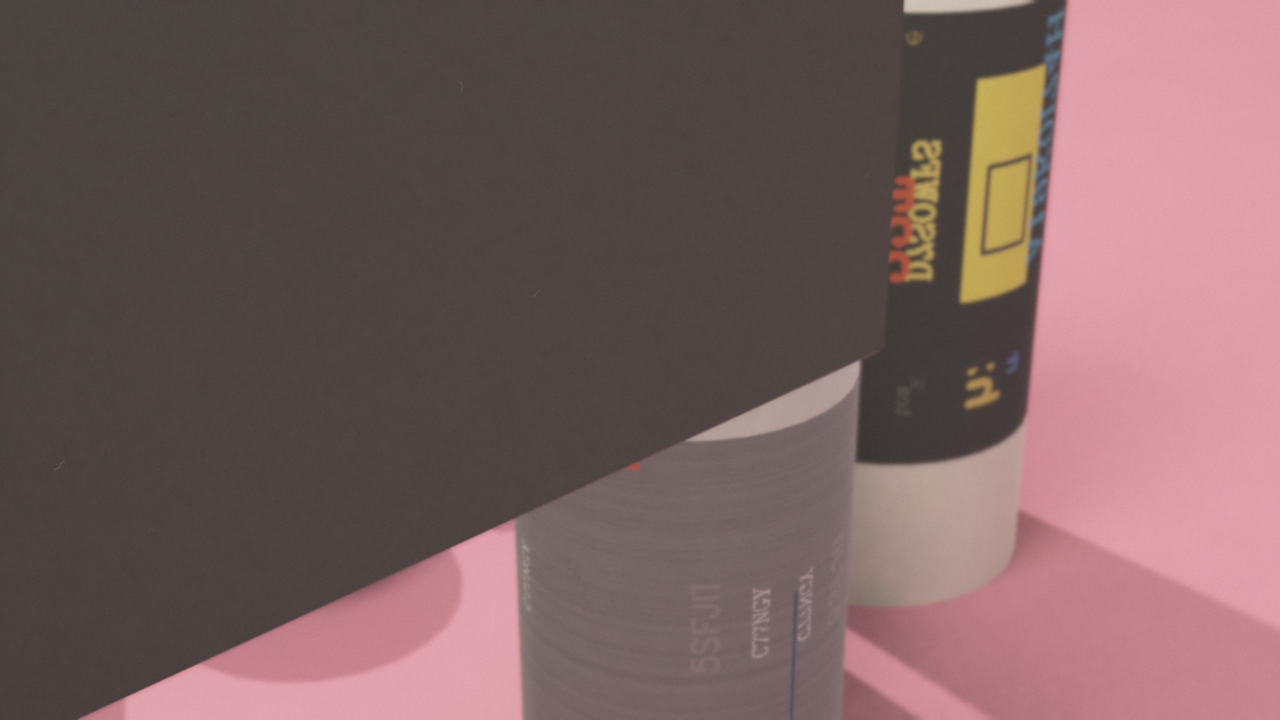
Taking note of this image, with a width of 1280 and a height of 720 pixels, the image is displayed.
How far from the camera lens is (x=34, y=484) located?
0.533ft

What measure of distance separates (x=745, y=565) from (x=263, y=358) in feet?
0.426

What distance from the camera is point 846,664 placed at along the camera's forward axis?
421mm

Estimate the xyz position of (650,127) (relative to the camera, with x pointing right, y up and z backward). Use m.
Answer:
(0.001, 0.027, -0.204)

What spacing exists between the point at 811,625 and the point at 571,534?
0.045 metres

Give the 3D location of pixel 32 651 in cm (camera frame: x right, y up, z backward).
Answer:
(-5.7, -2.7, -16.8)

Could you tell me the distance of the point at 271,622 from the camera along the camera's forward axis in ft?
0.615

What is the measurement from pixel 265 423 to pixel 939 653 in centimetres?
27.7

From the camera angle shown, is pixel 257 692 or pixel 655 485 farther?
pixel 257 692

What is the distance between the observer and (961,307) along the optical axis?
0.411m

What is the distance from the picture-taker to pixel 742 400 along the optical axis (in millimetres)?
232

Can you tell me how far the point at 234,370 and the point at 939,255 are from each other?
0.837 ft

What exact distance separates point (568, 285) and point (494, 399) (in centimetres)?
1.6

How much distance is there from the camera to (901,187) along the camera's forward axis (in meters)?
0.397

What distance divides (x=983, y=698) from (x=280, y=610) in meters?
0.255

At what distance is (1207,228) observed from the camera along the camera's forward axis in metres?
0.680

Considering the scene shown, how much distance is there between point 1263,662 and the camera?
16.59 inches

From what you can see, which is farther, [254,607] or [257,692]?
[257,692]

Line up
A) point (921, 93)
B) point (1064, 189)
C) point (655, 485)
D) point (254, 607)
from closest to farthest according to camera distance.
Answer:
point (254, 607), point (655, 485), point (921, 93), point (1064, 189)

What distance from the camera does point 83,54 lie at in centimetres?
15.3

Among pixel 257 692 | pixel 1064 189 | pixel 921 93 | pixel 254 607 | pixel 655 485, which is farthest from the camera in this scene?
pixel 1064 189

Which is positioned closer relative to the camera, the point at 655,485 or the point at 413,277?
the point at 413,277

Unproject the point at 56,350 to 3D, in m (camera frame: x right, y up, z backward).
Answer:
(-0.052, 0.001, -0.160)
